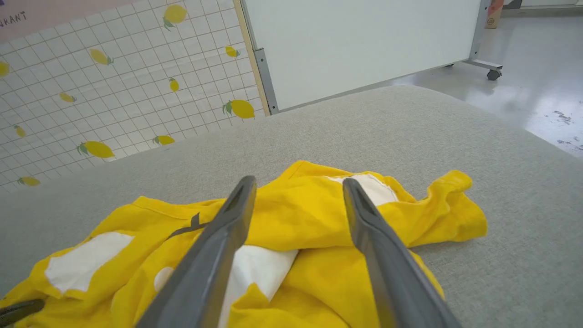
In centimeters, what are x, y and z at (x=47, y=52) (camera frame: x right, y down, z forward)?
(-77.9, -35.4, 66.5)

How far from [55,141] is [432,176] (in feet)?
3.989

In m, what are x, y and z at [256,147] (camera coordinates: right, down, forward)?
(-0.054, -0.023, 0.340)

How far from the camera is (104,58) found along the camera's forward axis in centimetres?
71.7

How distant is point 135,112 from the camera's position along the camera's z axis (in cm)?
83.4

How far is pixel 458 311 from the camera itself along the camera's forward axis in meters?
0.143

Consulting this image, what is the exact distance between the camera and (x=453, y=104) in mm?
348

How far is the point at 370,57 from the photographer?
110.7 cm

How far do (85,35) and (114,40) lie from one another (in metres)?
0.082

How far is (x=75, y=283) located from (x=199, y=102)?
2.606 feet

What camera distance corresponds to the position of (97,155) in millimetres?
894

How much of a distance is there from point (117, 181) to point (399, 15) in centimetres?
125.4

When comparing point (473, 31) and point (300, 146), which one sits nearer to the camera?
point (300, 146)

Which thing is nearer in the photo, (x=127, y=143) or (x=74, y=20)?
(x=74, y=20)

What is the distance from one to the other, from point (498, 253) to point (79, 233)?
1.376 ft

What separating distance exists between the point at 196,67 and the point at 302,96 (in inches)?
20.70

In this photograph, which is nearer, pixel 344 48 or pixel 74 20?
pixel 74 20

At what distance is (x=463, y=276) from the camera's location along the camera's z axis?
6.20 inches

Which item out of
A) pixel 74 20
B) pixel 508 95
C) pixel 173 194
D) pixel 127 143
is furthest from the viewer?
pixel 508 95

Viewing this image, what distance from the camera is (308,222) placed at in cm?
15.8

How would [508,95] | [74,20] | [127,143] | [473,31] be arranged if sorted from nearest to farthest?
[74,20] < [127,143] < [508,95] < [473,31]

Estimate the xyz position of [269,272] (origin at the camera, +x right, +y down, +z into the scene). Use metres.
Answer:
(-0.014, 0.070, 0.144)

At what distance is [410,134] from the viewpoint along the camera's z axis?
300mm
